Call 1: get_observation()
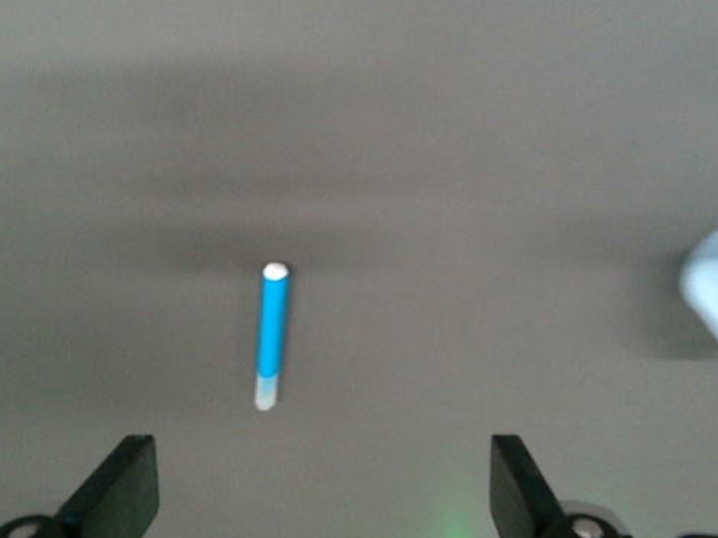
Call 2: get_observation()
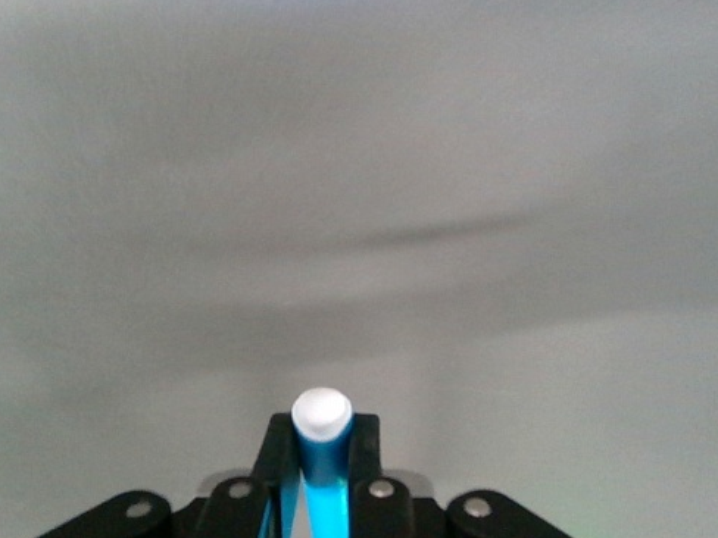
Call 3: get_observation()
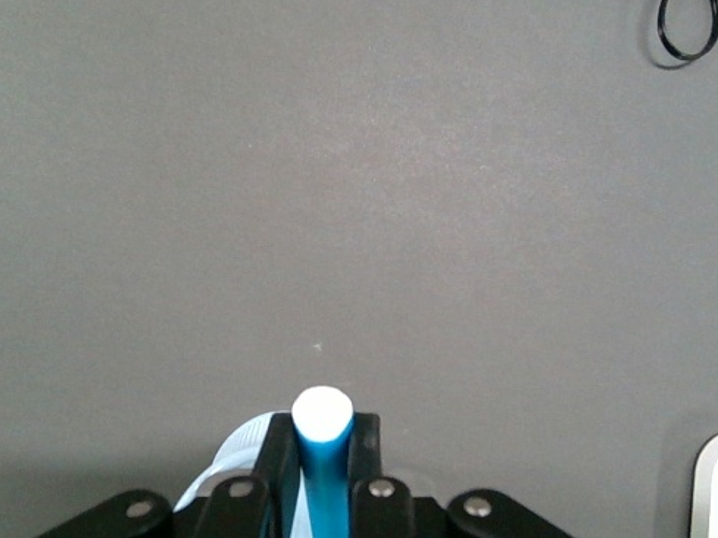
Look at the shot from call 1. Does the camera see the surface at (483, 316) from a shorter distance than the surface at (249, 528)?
Yes
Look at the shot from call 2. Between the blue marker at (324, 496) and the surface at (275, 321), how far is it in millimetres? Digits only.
76
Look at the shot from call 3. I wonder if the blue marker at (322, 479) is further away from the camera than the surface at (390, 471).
No
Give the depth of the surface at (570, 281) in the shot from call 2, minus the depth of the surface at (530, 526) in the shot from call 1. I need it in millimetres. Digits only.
87
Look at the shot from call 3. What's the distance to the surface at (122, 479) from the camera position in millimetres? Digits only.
295
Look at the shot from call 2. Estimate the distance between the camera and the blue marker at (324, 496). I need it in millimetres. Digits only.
155
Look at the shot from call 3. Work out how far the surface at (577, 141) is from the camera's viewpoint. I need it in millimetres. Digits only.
332
